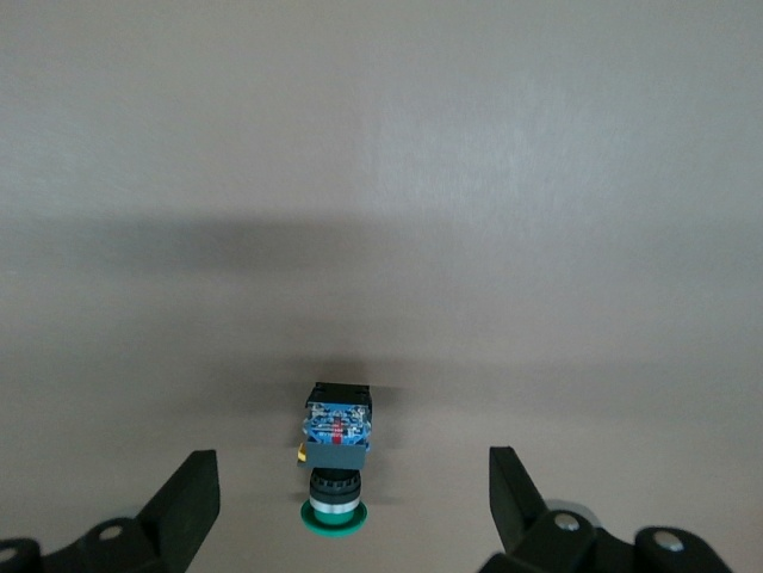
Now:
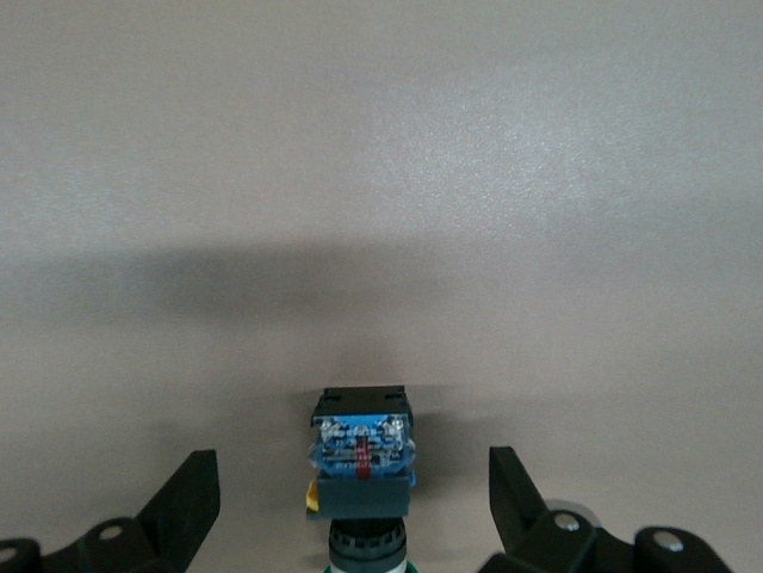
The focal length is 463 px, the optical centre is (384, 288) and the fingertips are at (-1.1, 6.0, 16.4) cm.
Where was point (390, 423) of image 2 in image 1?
[357, 410]
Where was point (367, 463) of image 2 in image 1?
[339, 434]
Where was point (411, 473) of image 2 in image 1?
[368, 443]
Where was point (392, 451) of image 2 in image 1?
[356, 428]
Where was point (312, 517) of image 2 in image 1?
[301, 465]
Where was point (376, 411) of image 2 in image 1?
[348, 401]
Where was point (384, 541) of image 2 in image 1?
[346, 484]
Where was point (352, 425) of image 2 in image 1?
[332, 409]
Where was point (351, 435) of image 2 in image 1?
[330, 415]
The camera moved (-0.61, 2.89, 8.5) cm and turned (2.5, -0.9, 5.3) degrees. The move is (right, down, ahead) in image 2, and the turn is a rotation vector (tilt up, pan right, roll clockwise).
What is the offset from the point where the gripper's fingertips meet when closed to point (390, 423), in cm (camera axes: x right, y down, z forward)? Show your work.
Same point in image 1: (357, 410)
Lens distortion: small
Corrected for the turn = (357, 410) rotated by (-2.5, 0.9, -5.3) degrees = (376, 433)
Shift in x = 376 − 390 = -14 px
Pixels from centre = 376 − 384 = -8 px
Depth = (focal length × move right − pixels from centre × move ahead) / shift = (463 × (-0.61) − (-8) × 8.5) / (-14) = (-282.43 − (-68)) / (-14) = -214.43 / (-14) = 15.3 cm
Right of the camera = (x − centre x) × depth / focal length = (390 − 384) × 15.3 / 463 = 0.2 cm
Down from the camera = (y − centre y) × depth / focal length = (423 − 288) × 15.3 / 463 = 4.5 cm
From the fingertips = (right, down, depth) − fingertips = (0.2, 4.5, 15.3) − (-1.1, 6.0, 16.4) = (1.3, -1.5, -1.1) cm
Would closing now pinch that exact spot? maybe
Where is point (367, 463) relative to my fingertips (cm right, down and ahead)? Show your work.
Same point in image 1: (339, 434)
Lens distortion: small
Corrected for the turn = (339, 434) rotated by (-2.5, 0.9, -5.3) degrees = (361, 460)
Shift in x = 361 − 367 = -6 px, too small to triangulate
Depth by eye ≈ 15.1 cm
Right of the camera = (x − centre x) × depth / focal length = (367 − 384) × 15.1 / 463 = -0.6 cm
Down from the camera = (y − centre y) × depth / focal length = (463 − 288) × 15.1 / 463 = 5.7 cm
From the fingertips = (right, down, depth) − fingertips = (-0.6, 5.7, 15.1) − (-1.1, 6.0, 16.4) = (0.5, -0.3, -1.3) cm
Would closing now pinch that exact spot? yes
